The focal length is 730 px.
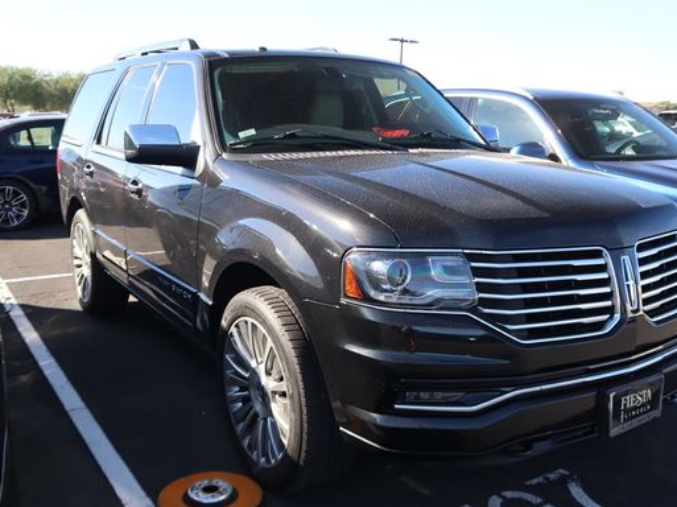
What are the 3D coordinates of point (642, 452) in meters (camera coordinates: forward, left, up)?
(3.56, -1.51, -0.99)

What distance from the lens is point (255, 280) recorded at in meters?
3.28

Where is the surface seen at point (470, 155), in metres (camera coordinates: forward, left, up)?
(3.81, -0.69, 0.51)

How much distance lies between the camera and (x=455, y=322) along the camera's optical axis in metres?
2.47

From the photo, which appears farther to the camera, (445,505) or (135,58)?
(135,58)

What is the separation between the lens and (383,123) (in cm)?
420

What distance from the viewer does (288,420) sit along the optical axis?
9.54 feet

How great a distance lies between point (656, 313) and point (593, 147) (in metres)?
3.17

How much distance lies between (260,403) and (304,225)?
87 centimetres

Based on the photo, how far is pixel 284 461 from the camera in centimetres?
296

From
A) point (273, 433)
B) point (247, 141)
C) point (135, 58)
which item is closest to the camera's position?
point (273, 433)

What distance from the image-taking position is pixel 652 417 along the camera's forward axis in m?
2.86

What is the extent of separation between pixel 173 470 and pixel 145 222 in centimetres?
152

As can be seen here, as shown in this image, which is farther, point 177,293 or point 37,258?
point 37,258

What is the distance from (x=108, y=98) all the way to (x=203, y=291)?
2.39 m

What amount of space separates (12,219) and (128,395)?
23.6ft

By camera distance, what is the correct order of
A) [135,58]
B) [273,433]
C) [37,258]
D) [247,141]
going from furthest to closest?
[37,258], [135,58], [247,141], [273,433]

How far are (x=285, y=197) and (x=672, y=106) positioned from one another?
246ft

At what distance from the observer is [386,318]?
8.13 ft

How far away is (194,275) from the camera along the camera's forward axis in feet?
12.0

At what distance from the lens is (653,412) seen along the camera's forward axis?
9.33 feet

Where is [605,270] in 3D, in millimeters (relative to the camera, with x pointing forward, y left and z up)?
(2721, -1004, -62)

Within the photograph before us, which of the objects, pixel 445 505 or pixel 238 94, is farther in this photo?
pixel 238 94
